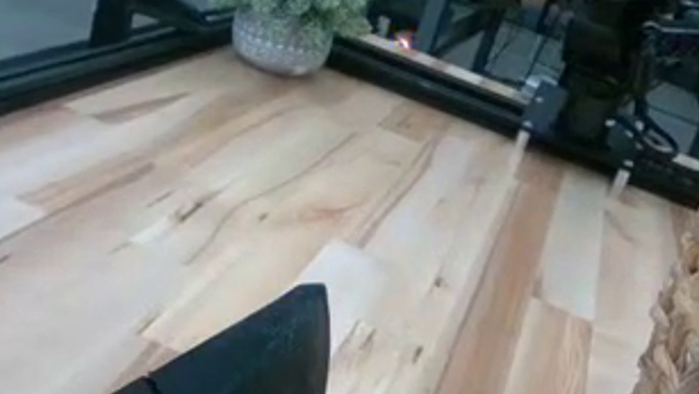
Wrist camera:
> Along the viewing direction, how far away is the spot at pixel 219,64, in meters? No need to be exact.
0.71 metres.
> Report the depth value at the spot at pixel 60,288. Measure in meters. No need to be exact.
0.38 metres.
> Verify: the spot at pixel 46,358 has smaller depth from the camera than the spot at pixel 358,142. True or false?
True.
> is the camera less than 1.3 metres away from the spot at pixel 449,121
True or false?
True.
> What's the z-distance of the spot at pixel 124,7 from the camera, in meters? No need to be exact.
0.71 metres.
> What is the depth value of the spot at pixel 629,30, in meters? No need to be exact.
0.66 metres.
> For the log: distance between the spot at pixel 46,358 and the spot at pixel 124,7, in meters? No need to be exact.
0.45 metres.
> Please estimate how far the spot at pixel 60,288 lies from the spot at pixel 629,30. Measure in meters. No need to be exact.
0.53 metres.
